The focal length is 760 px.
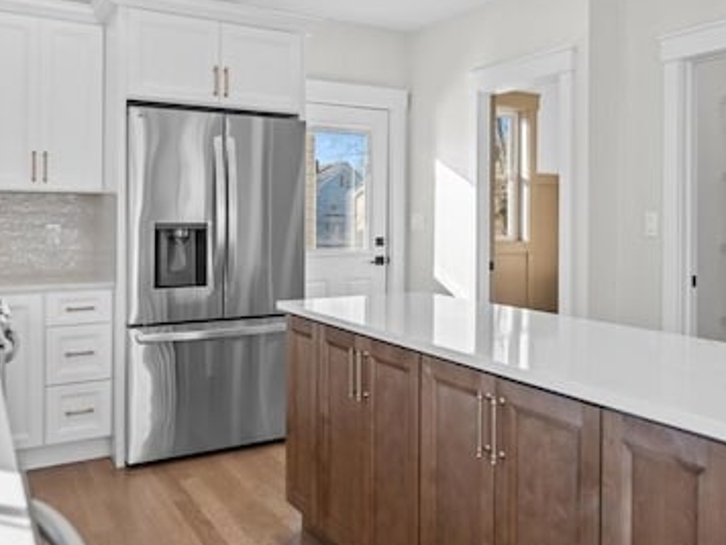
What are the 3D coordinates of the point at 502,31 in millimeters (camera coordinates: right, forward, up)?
(845, 4460, 1462)

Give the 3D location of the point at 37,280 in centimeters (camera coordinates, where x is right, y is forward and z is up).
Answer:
(-163, 413, -3)

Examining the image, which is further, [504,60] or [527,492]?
[504,60]

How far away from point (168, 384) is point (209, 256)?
0.67 meters

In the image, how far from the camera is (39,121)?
4.07 meters

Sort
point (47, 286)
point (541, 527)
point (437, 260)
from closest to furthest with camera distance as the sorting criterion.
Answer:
point (541, 527), point (47, 286), point (437, 260)

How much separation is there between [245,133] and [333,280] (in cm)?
147

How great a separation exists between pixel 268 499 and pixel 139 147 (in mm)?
1802

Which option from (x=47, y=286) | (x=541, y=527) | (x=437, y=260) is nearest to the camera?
(x=541, y=527)

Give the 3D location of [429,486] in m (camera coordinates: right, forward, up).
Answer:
(0.19, 2.12, -0.59)

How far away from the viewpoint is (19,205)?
14.3 ft

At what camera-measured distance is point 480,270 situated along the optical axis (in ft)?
15.5

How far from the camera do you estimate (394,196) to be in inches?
214

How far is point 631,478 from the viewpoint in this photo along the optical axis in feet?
4.85

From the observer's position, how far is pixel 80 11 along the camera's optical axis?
4.08 meters

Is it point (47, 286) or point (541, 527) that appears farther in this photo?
point (47, 286)

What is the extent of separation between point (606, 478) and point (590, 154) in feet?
8.51

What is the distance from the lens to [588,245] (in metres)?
3.85

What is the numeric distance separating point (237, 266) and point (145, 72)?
109 centimetres

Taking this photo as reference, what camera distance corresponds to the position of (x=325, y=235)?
5296mm

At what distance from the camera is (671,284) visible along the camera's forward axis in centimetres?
361

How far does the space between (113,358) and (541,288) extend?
10.8 ft

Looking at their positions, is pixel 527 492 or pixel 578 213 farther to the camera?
pixel 578 213
